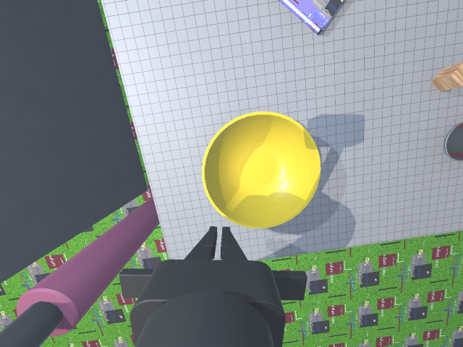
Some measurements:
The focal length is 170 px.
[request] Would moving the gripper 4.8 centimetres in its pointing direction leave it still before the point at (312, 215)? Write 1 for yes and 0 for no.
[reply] 1
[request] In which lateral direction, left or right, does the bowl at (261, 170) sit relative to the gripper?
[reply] right
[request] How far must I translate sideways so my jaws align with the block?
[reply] right 27.1 centimetres
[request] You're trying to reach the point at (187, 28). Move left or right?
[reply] left
